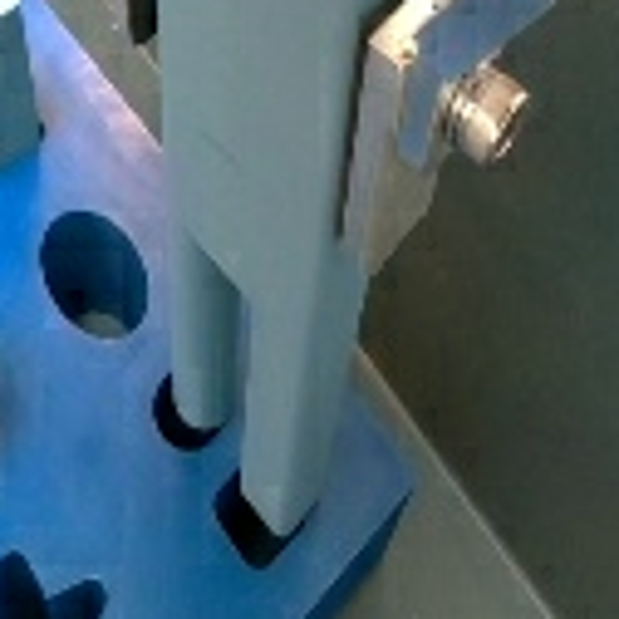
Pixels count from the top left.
Estimate the distance that separates the spot at (194,233) and the spot at (85,282).
Options: 0.07 m | 0.03 m | 0.13 m
0.13 m
How much farther from the camera is the spot at (410,184) than the spot at (415,27)?
Options: 0.02 m | 0.01 m
0.02 m
Guess how far the spot at (370,375) is from the lens.
Options: 0.16 m | 0.31 m | 0.08 m | 0.04 m
0.31 m
need distance the spot at (577,346) to the spot at (410,184)
Options: 0.07 m | 0.14 m | 0.65 m | 0.30 m
0.14 m
